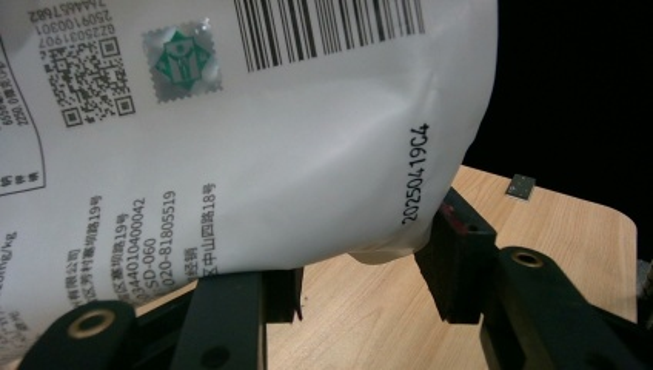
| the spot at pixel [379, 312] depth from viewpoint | 0.218 m |
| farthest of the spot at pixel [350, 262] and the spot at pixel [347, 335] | the spot at pixel [350, 262] |
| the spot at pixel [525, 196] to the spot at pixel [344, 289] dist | 0.212 m |
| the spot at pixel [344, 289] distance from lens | 0.235 m |
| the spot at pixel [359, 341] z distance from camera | 0.201 m |
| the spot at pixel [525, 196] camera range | 0.324 m |
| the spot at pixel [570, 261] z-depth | 0.254 m |
